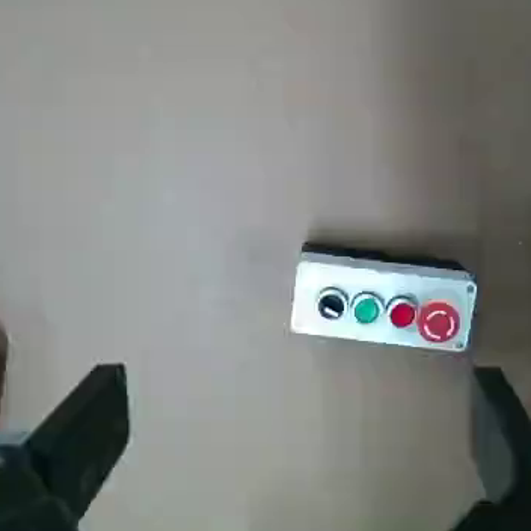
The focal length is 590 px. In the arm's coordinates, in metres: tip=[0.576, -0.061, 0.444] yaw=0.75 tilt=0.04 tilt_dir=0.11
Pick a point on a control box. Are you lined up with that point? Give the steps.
Control box: pixel (353, 294)
Spot straight below the gripper: (320, 170)
Error right in the image ≈ 0.031 m
Error up in the image ≈ -0.109 m
Image right, in the arm's axes = (cos(yaw), sin(yaw)) = (cos(0.75), sin(0.75)) = (0.732, 0.682)
Image up, in the arm's axes = (-sin(yaw), cos(yaw)) = (-0.682, 0.732)
Move = error right * image right + error up * image up = 0.031 * (0.732, 0.682) + (-0.109) * (-0.682, 0.732) = (0.097, -0.059) m
Goal = tip + move = (0.576, -0.061) + (0.097, -0.059) = (0.673, -0.120) m
Distance to move = sqrt(0.097^2 + (-0.059)^2) = 0.114 m
Lined up (within 0.02 m)? 0.114 >= 0.02, so no
